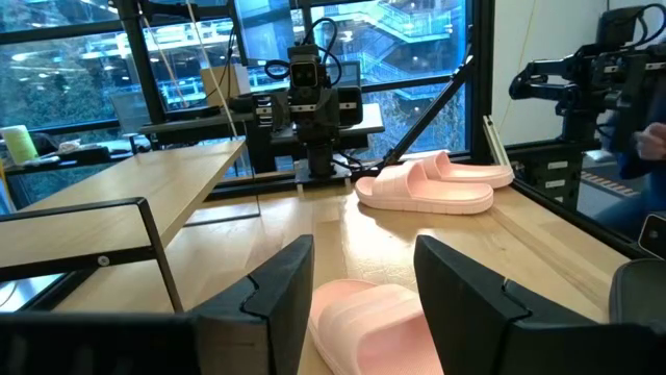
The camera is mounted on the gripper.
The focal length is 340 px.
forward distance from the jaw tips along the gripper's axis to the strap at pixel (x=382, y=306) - 13.4 cm
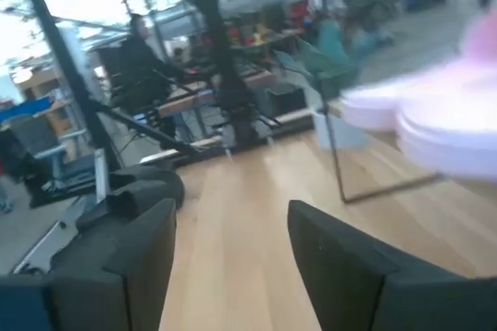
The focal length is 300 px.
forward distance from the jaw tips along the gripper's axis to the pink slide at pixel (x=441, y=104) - 10.2 cm
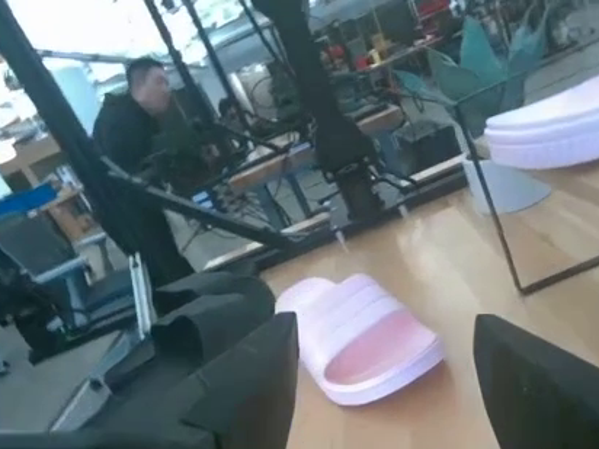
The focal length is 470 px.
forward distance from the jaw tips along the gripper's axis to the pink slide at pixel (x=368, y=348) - 24.4 cm
